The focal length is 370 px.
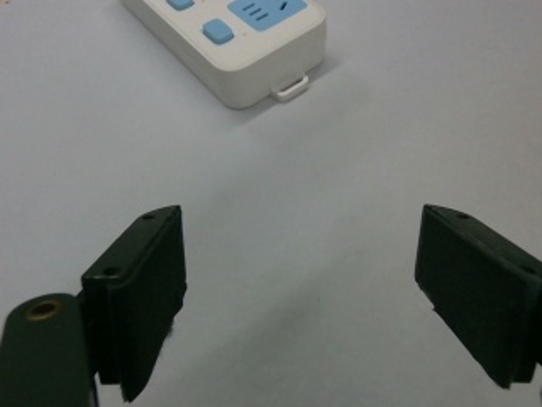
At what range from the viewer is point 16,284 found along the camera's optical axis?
0.164 m

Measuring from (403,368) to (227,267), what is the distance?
80 mm

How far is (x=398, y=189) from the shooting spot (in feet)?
0.565

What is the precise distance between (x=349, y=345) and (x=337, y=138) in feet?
0.334

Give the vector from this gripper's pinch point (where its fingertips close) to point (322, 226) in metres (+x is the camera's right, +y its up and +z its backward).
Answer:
(0.013, -0.004, -0.053)

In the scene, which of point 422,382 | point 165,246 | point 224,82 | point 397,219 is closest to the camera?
point 165,246

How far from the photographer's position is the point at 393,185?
0.174 m

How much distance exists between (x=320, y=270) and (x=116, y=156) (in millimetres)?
125

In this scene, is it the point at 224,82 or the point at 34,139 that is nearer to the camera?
the point at 224,82

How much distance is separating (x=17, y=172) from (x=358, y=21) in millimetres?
225

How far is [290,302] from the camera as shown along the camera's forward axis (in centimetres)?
15.0

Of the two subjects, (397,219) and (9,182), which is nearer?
(397,219)

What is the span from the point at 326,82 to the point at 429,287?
0.150 m

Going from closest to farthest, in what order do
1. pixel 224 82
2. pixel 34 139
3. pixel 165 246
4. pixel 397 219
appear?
pixel 165 246, pixel 397 219, pixel 224 82, pixel 34 139

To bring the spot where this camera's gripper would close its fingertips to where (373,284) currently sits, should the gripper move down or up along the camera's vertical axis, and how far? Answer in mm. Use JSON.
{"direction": "down", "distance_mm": 27}

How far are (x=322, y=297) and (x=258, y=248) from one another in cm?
3.5

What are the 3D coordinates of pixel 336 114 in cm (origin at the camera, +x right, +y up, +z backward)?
(3.6, 4.8, -19.9)

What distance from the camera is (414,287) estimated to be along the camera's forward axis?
5.85 inches

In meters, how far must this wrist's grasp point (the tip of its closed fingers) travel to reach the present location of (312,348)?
0.057

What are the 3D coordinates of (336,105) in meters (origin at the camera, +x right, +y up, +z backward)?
(0.036, 0.054, -0.202)

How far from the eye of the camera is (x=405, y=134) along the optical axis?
0.188 metres

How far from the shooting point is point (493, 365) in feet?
0.241

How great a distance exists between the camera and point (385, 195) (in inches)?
6.74

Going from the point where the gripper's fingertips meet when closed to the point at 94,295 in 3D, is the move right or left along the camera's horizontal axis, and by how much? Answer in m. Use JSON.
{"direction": "left", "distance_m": 0.043}

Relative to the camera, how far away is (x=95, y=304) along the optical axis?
67mm

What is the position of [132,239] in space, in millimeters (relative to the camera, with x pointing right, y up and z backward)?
(-30, -8, -80)

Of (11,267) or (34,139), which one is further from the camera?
(34,139)
